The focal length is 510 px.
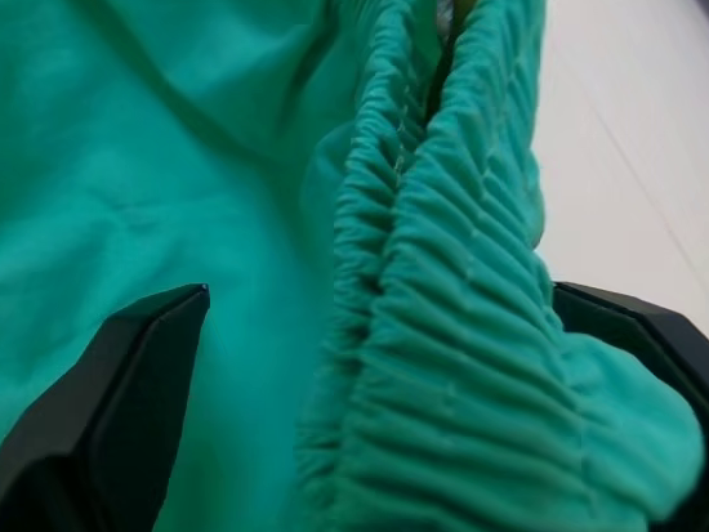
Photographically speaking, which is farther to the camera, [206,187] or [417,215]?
[206,187]

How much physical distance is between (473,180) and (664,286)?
8.63 inches

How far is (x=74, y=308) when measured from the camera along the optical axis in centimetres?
10.4

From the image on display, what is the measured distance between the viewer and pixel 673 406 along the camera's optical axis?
6.4cm

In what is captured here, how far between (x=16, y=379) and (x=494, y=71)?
100 mm

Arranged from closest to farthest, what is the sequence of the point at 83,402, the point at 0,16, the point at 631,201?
the point at 83,402 < the point at 0,16 < the point at 631,201

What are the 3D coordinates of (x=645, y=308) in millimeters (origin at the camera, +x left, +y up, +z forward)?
(-45, -7, 80)

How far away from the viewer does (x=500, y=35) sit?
66 millimetres

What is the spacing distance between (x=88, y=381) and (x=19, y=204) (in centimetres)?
6.5

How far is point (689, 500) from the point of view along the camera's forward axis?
0.063m

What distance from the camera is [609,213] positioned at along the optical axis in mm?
238

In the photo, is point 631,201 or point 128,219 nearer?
point 128,219

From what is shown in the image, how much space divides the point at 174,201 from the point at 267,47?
4.3 cm

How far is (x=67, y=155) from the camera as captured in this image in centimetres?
11.3

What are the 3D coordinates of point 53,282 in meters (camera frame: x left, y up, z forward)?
(0.063, -0.004, 0.103)

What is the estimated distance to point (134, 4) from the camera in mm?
113

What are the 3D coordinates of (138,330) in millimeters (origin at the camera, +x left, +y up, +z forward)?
(31, -9, 71)

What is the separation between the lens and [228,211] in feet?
0.407

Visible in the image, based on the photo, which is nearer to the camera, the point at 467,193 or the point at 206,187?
the point at 467,193

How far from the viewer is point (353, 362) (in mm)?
62

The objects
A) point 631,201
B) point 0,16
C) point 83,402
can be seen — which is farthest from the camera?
point 631,201

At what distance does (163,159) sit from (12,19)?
0.140 ft
